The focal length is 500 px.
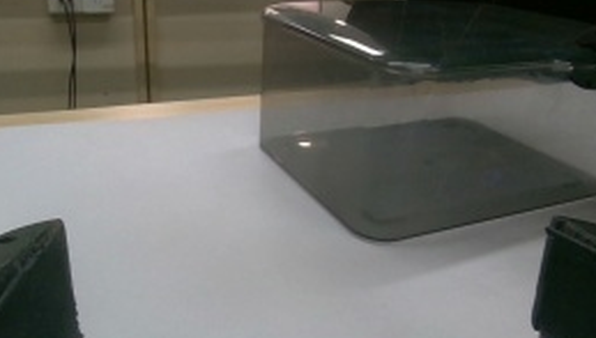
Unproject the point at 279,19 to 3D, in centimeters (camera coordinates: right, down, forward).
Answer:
(-1.3, -9.5, 32.7)

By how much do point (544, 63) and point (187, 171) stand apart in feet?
0.719

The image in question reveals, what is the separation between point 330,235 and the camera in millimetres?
282

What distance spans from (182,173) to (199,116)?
0.115 meters

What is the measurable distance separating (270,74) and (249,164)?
2.52 inches

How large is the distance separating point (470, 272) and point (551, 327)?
0.178 metres

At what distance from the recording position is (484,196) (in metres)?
0.302

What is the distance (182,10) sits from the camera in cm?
149.2

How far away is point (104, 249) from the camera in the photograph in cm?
24.8

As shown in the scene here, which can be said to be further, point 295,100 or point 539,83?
point 295,100

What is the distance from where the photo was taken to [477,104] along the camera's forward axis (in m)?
0.263

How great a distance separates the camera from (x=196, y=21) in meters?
1.525

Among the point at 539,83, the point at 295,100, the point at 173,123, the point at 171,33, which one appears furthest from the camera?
the point at 171,33

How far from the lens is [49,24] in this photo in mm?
1293

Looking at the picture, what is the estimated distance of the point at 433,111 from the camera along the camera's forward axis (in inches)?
9.88

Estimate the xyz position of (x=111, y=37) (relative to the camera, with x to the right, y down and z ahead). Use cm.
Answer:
(-53.1, -37.2, 139.8)

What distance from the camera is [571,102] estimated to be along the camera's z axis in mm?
301

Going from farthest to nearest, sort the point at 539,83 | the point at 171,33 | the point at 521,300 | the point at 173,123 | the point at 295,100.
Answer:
the point at 171,33 > the point at 173,123 > the point at 295,100 > the point at 539,83 > the point at 521,300

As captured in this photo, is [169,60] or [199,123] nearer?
[199,123]

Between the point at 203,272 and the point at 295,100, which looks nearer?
the point at 203,272

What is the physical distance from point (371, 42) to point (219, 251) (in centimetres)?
13.3

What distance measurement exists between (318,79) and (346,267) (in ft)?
0.365

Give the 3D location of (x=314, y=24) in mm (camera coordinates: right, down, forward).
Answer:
(9, -85, 304)
